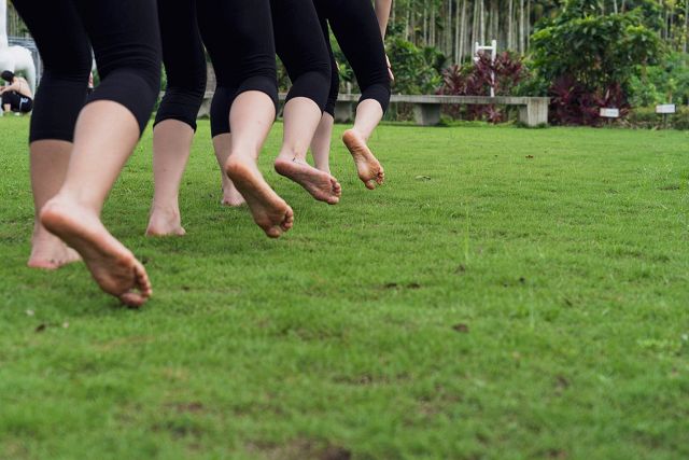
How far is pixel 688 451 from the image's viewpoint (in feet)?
5.08

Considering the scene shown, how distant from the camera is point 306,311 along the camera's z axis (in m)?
2.28

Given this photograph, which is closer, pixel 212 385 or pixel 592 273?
pixel 212 385

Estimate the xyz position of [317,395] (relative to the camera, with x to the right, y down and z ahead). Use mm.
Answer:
(-51, 311, 1740)

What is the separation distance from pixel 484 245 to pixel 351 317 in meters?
1.20

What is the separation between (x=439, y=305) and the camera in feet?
7.91

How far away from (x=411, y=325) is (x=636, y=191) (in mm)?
3364

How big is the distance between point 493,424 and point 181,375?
0.63m

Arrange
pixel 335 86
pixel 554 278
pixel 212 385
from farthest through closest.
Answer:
pixel 335 86 → pixel 554 278 → pixel 212 385

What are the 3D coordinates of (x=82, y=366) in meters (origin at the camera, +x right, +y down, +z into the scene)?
(-0.54, 0.28, 1.91)

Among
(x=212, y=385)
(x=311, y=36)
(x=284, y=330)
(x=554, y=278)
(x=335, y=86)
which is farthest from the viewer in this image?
(x=335, y=86)

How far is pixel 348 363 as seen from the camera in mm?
1912

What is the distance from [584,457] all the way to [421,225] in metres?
2.31

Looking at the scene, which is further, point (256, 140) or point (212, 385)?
point (256, 140)

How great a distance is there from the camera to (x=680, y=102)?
18562 mm

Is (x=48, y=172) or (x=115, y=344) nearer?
(x=115, y=344)

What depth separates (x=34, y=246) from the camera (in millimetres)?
2902

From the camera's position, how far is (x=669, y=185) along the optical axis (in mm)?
5383

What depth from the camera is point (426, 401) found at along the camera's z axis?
1739 mm

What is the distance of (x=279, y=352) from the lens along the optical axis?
6.48 ft

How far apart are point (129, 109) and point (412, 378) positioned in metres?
1.08

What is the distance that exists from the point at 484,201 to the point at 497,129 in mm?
9483

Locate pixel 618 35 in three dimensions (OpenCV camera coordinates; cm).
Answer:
(480, -341, 1627)
